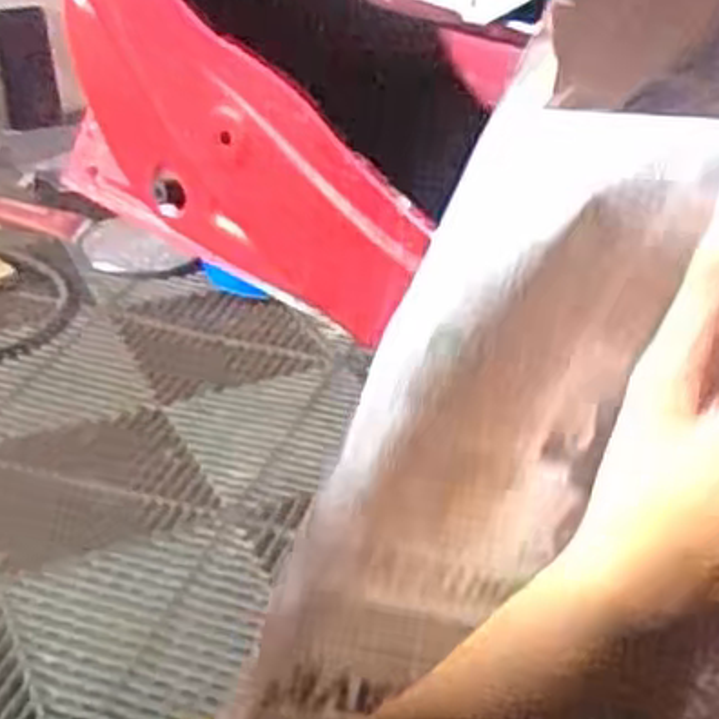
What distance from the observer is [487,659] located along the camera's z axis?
35.2 cm

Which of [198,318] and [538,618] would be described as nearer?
[538,618]

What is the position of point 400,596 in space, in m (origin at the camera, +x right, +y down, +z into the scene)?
(0.013, 0.077, 0.392)

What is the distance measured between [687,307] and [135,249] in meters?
1.102

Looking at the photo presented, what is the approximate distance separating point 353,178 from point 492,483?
0.205 metres

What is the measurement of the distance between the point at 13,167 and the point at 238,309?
1.382 ft

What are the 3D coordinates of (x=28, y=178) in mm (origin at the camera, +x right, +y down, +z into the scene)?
(-425, -231, 1540)

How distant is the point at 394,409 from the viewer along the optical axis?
1.213ft

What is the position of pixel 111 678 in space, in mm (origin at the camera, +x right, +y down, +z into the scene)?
(-182, 235, 880)

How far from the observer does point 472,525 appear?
1.279 feet

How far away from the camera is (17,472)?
1.059 m

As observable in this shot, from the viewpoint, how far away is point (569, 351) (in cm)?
37.5

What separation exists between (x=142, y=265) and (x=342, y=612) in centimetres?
103.5

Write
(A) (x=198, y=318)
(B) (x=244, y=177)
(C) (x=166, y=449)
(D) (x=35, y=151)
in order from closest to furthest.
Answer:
1. (B) (x=244, y=177)
2. (C) (x=166, y=449)
3. (A) (x=198, y=318)
4. (D) (x=35, y=151)

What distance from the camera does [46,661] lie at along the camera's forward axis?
88.4cm

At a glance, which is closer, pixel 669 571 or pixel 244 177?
pixel 669 571

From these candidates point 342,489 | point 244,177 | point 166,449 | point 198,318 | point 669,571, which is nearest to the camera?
point 669,571

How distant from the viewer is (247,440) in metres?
1.125

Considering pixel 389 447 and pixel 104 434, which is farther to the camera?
pixel 104 434

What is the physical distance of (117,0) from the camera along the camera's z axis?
0.609 m

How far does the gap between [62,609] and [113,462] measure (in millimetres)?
183

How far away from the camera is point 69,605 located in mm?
935

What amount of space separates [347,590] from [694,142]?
0.568 ft
